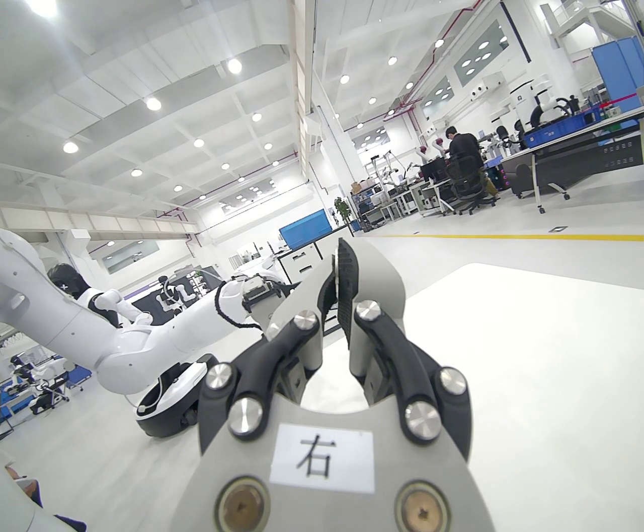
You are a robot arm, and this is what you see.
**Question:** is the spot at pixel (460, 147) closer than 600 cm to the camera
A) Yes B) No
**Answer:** A

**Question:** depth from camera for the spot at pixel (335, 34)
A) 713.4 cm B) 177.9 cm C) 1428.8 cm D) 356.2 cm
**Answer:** D

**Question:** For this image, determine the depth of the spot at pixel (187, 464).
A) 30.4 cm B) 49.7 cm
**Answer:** B

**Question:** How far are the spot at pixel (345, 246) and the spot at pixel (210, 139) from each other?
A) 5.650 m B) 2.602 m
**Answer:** A

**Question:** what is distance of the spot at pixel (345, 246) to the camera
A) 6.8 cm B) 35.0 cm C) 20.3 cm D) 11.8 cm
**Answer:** D

